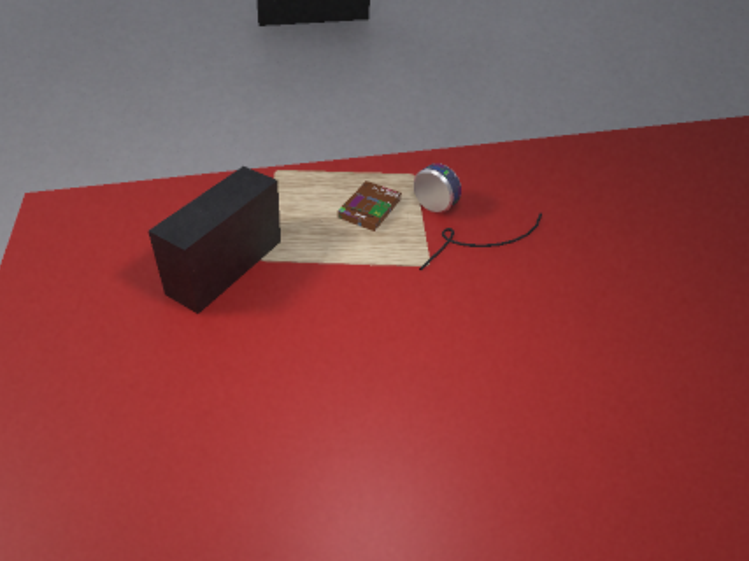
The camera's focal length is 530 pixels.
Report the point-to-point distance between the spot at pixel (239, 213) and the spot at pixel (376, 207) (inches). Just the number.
11.1
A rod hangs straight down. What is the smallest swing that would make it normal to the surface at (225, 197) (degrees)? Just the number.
0
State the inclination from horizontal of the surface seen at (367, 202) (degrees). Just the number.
0
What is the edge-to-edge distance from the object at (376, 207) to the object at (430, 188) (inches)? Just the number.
0.9
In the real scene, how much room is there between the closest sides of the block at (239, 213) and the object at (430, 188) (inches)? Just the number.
10.4
